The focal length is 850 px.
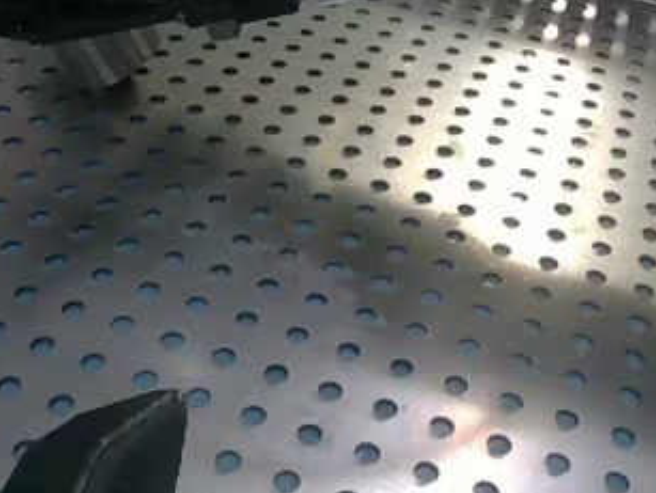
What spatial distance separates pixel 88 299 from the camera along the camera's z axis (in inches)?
9.31

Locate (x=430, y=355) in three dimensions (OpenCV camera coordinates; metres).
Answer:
(0.028, 0.030, 0.228)

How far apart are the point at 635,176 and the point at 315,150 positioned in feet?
0.377

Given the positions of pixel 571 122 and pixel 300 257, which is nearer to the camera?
pixel 300 257

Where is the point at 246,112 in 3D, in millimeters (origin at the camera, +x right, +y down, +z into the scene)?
(-29, -48, 313)

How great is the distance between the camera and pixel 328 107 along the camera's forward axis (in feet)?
1.051

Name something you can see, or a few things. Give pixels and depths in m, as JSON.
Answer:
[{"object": "roller", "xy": [107, 60], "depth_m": 0.303}]

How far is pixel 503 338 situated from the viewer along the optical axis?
0.235 metres

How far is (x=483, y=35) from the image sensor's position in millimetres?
375

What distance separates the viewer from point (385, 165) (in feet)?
0.978

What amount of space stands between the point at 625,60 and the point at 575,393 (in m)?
0.199

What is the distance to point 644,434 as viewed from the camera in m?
0.211

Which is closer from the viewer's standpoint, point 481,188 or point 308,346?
point 308,346

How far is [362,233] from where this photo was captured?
0.265 meters

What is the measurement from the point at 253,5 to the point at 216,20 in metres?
0.014

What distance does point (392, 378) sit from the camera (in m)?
0.220

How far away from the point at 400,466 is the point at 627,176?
0.157m

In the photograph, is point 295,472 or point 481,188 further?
point 481,188
